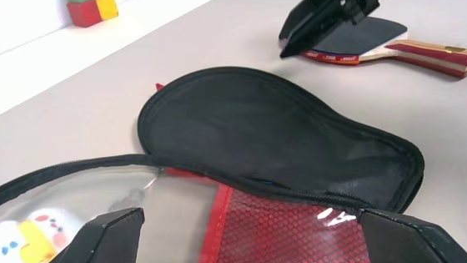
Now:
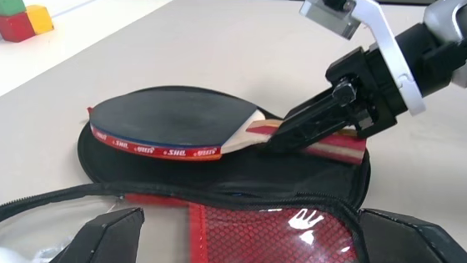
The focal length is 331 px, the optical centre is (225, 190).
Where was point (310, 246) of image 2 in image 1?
[328, 246]
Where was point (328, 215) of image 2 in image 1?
[356, 220]
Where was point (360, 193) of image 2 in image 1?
[400, 204]
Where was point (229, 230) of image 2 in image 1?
[250, 215]
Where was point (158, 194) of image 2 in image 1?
[193, 171]
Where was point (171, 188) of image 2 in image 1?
[206, 166]
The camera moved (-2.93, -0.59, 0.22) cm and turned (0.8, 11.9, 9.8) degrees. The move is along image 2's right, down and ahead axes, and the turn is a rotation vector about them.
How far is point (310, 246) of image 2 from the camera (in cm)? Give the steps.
Same point in image 1: (328, 246)
Lens distortion: small
With the camera's turn undone = (328, 246) rotated by (-0.8, -11.9, -9.8) degrees = (265, 236)
Parallax in x = 265 − 310 = -45 px
Pixels from centre = 265 − 225 = 40 px
Depth = (focal length × move right − pixels from centre × move ahead) / parallax = (331 × (-2.93) − 40 × 0.22) / (-45) = (-969.83 − 8.8) / (-45) = -978.63 / (-45) = 21.7 cm
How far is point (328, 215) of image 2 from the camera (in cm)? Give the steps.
Same point in image 1: (356, 220)
Lens distortion: small
With the camera's turn undone = (356, 220) rotated by (-0.8, -11.9, -9.8) degrees = (285, 207)
Parallax in x = 285 − 328 = -43 px
Pixels from centre = 285 − 225 = 60 px
Depth = (focal length × move right − pixels from centre × move ahead) / parallax = (331 × (-2.93) − 60 × 0.22) / (-43) = (-969.83 − 13.2) / (-43) = -983.03 / (-43) = 22.9 cm
